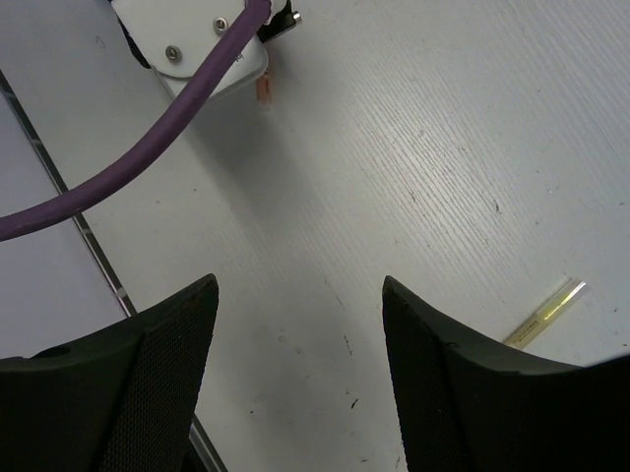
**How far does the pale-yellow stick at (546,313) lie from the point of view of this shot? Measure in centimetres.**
The pale-yellow stick at (546,313) sits about 27.7 centimetres away.

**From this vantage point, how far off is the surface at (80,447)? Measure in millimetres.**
Roughly 66 millimetres from the viewpoint.

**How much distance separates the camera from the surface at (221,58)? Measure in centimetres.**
12.0 centimetres.

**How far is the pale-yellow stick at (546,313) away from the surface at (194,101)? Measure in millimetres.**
The distance is about 277 millimetres.

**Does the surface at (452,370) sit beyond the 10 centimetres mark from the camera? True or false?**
false

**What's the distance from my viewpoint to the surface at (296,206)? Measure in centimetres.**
Somewhere near 30.9 centimetres.

